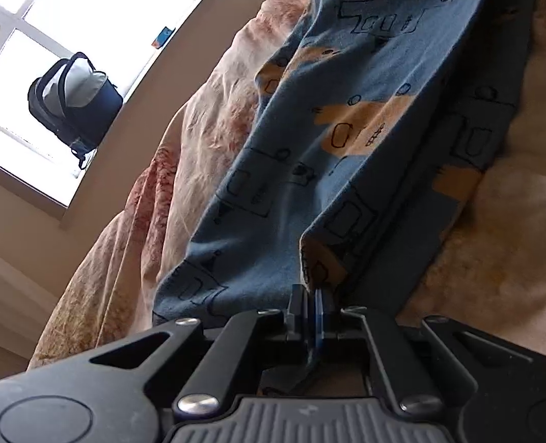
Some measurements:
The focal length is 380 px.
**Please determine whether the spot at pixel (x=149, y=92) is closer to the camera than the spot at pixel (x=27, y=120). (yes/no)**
yes

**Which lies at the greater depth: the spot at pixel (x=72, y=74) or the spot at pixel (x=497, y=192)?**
the spot at pixel (x=72, y=74)

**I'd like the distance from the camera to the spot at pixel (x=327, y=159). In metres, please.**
0.22m

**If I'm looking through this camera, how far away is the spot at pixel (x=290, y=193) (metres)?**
0.23m

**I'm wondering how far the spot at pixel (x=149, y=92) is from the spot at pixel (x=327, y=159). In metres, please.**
1.47m

